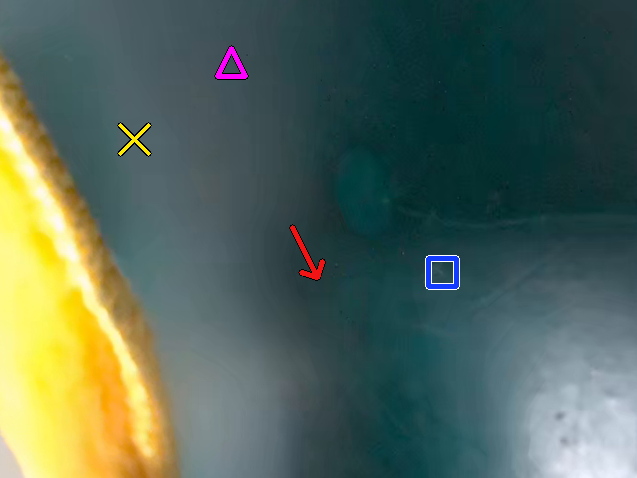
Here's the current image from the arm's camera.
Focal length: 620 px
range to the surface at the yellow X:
160 mm.
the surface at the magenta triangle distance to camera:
134 mm.
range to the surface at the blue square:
122 mm.
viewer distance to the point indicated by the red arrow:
138 mm.
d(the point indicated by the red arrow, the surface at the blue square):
26 mm.
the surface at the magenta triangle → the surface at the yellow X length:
41 mm.
